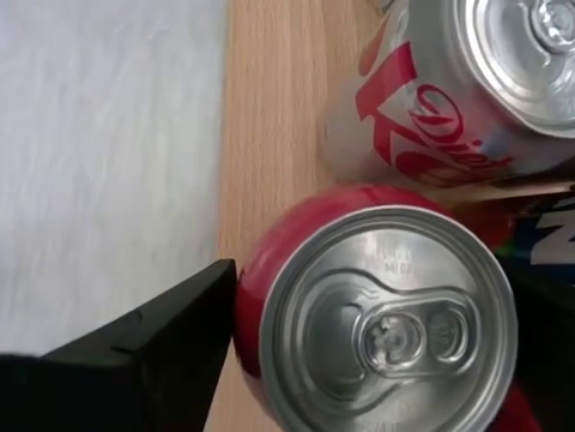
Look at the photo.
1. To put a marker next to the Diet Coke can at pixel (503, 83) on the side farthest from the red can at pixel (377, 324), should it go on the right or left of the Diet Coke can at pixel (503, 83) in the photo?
Right.
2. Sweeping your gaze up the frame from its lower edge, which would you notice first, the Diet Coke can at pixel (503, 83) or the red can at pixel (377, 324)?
The red can.
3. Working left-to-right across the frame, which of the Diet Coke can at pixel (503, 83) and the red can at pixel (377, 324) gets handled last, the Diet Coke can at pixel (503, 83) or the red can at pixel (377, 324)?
The Diet Coke can.
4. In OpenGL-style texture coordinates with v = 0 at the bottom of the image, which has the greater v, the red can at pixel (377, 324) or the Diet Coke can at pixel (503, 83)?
The Diet Coke can.
